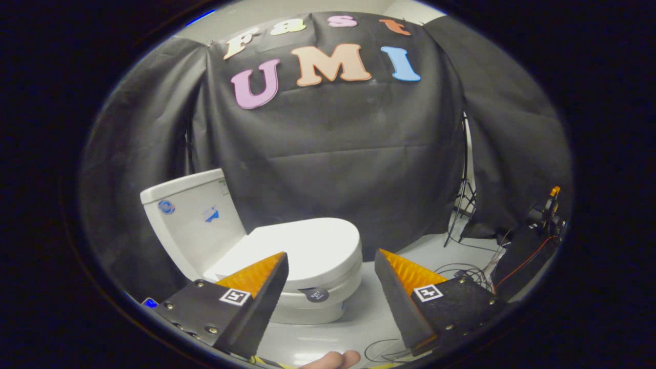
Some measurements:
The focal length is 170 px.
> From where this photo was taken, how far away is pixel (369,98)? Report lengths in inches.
26.2
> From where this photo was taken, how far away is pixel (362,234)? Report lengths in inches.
33.4
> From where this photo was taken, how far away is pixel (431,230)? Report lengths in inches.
37.7
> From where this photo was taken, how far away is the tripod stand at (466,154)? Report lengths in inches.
30.0
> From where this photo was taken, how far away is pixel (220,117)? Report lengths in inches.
28.0
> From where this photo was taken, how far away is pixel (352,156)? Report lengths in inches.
29.3
